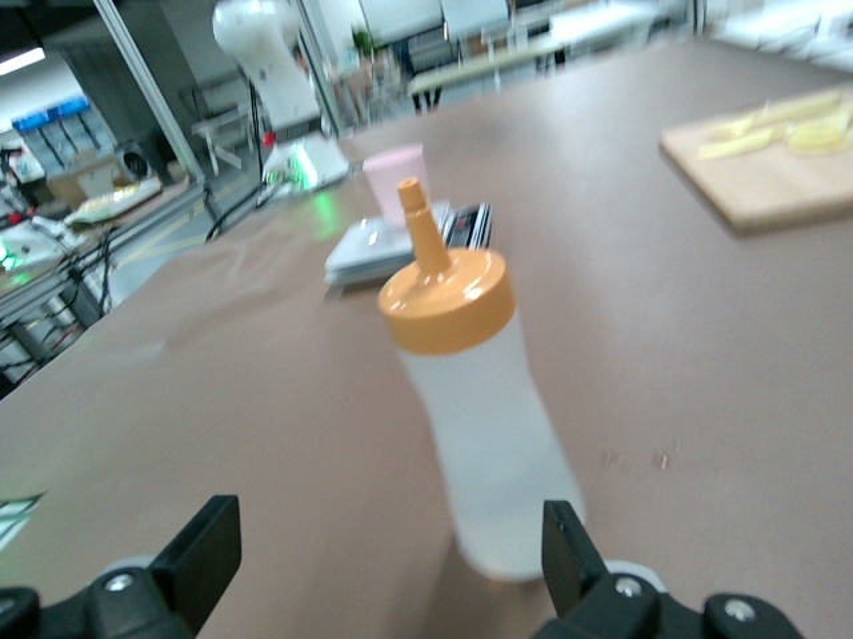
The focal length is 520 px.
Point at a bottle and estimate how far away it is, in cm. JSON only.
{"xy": [448, 306], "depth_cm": 18.5}
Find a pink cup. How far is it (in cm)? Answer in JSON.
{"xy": [387, 169], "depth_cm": 62.1}
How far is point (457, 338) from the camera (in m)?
0.190
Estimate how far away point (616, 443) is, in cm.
31.2
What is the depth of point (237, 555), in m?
0.150
